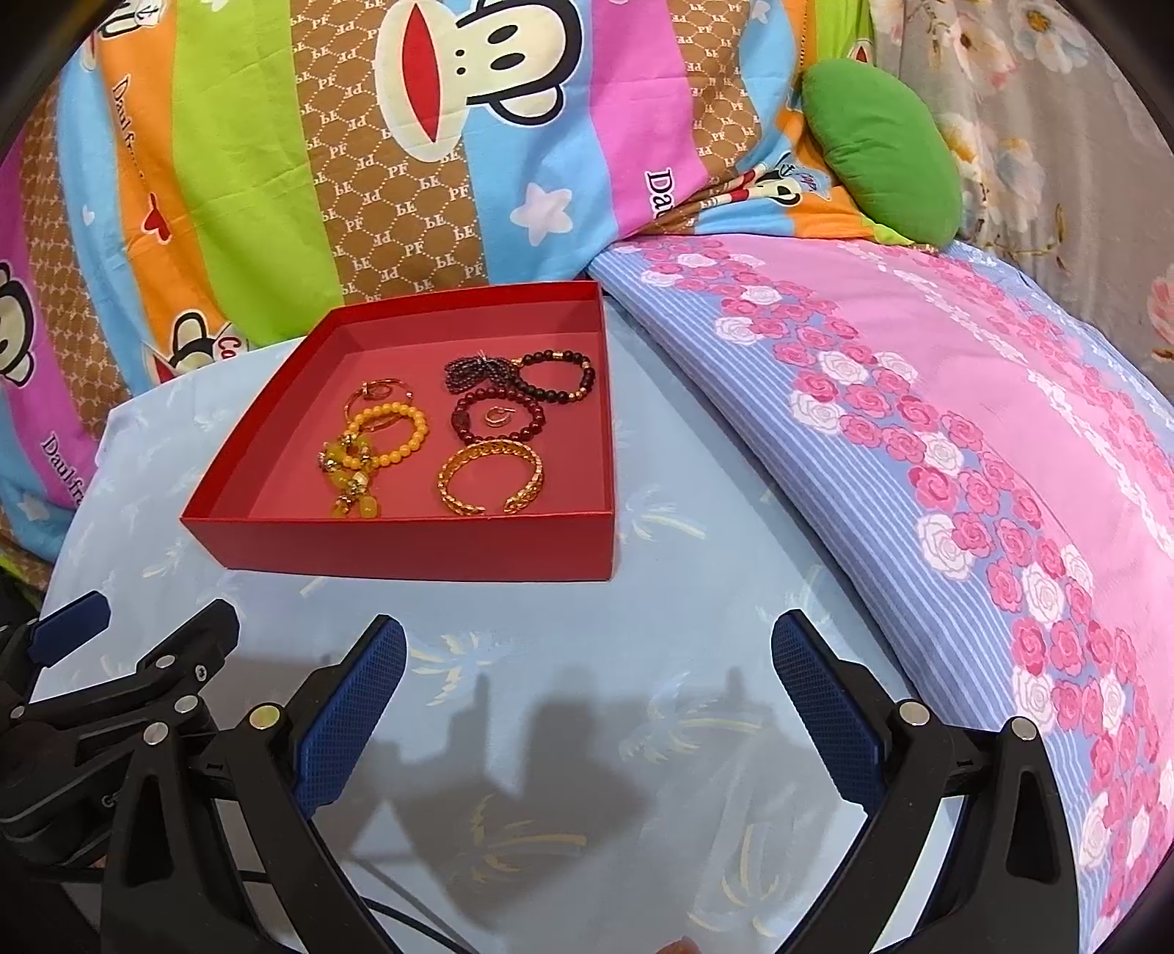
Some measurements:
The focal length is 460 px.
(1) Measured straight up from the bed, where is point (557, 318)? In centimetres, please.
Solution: around 1.6 cm
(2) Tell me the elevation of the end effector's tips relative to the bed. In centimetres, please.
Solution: around 6.3 cm
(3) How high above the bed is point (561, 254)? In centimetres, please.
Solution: around 4.4 cm
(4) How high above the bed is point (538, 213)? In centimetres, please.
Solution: around 8.9 cm
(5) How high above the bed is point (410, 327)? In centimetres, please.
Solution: around 2.0 cm
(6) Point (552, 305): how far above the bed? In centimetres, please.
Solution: around 2.8 cm
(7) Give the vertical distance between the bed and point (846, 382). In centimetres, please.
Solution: around 3.7 cm
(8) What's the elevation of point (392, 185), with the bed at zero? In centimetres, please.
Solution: around 14.3 cm
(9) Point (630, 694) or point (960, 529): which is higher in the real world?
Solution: point (960, 529)
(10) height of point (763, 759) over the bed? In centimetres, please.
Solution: around 0.0 cm
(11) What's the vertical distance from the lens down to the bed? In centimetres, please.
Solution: around 18.3 cm
